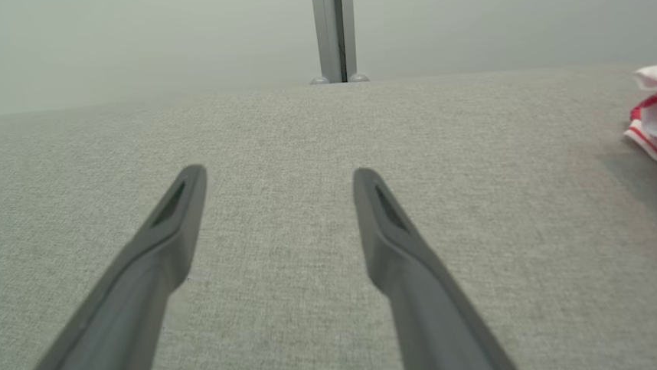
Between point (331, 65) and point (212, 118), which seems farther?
point (331, 65)

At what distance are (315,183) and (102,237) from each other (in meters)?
0.140

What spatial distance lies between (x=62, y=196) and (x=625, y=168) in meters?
0.376

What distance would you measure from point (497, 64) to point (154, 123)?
552mm

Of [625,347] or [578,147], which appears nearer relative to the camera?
[625,347]

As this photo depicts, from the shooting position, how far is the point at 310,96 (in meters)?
0.366

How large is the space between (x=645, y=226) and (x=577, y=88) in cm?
16.7

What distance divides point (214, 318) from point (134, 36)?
67.2cm

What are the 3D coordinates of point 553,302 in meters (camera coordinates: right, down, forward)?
(0.095, 0.050, 0.173)

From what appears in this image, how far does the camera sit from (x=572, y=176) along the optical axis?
23.2 centimetres

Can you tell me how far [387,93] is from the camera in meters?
0.357

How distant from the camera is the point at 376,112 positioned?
0.316 meters

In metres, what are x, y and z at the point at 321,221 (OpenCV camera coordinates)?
(-0.004, 0.020, 0.219)

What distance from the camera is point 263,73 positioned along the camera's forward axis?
685 millimetres

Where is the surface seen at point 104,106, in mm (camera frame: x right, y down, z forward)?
(-275, -97, 426)

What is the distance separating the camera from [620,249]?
19.1 cm

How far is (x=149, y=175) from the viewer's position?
0.271 meters

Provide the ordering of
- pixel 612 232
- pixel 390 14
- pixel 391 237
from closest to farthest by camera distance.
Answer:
1. pixel 391 237
2. pixel 612 232
3. pixel 390 14

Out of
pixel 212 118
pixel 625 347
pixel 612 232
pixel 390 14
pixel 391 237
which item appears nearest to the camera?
pixel 391 237

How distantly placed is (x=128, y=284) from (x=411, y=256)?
0.181 feet

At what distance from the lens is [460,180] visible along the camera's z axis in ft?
0.776

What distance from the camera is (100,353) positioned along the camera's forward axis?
57 millimetres

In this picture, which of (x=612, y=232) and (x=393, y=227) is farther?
(x=612, y=232)
